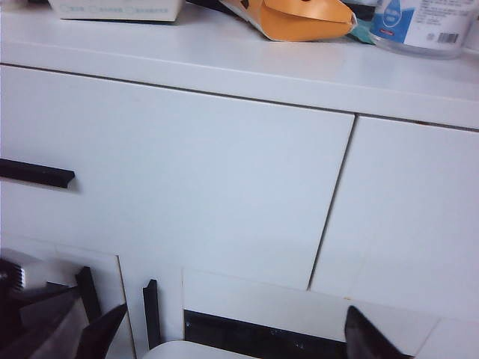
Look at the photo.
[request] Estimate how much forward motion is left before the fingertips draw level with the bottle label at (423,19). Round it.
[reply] Around 24 cm forward.
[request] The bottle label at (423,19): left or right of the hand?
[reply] I'd say right.
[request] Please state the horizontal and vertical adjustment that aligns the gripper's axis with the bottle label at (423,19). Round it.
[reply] It's 15 cm right and 5 cm up in the gripper's frame.
